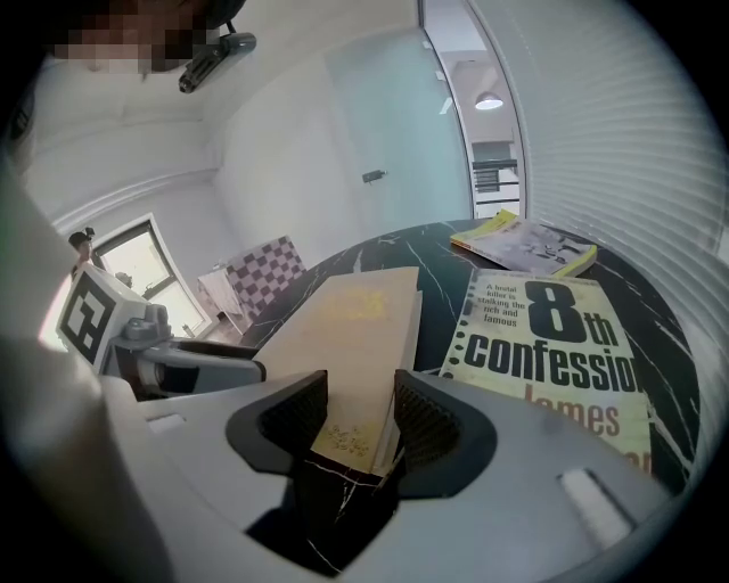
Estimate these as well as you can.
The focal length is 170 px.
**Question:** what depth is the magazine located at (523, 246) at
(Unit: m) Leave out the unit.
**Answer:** 0.244

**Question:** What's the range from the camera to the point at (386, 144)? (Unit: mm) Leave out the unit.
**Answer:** 1132

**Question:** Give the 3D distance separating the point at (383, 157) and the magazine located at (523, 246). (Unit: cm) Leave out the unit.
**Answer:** 137.9

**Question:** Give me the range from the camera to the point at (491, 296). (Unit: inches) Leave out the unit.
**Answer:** 6.0

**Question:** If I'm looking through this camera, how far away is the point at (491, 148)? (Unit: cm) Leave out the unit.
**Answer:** 151.3

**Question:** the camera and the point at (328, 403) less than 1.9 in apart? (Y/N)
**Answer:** N.

